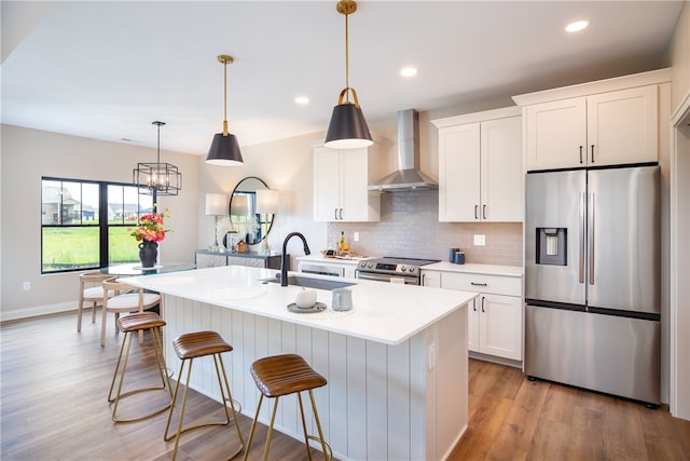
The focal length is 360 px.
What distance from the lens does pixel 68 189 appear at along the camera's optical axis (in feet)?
17.9

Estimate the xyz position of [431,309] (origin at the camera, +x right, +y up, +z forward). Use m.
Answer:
(0.44, -0.40, 1.86)

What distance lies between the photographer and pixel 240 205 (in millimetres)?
6211

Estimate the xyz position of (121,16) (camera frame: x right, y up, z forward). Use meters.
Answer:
(-1.43, 1.36, 2.32)

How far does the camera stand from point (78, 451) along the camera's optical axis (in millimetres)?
2143

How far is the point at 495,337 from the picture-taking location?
3.36 metres

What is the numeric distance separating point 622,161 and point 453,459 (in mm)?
2474

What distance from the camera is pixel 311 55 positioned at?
9.39 feet

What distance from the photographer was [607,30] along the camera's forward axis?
2494 mm

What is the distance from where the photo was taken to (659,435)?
229 cm

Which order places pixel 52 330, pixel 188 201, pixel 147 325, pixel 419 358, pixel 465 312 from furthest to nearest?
pixel 188 201 > pixel 52 330 > pixel 147 325 > pixel 465 312 > pixel 419 358

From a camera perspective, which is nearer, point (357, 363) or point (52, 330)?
point (357, 363)

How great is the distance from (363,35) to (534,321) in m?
2.62

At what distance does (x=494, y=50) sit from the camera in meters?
2.77

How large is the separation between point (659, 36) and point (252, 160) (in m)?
5.13

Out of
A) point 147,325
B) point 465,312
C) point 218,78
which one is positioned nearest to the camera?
point 465,312

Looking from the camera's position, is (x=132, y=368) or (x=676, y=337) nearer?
(x=676, y=337)

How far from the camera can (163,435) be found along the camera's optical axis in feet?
7.54

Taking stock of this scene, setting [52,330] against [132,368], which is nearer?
[132,368]

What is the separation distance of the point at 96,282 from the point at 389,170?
384 centimetres

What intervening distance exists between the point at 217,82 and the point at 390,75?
162 centimetres

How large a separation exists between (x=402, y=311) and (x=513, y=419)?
1401 millimetres

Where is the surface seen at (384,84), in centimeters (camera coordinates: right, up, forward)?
(37, 138, 346)
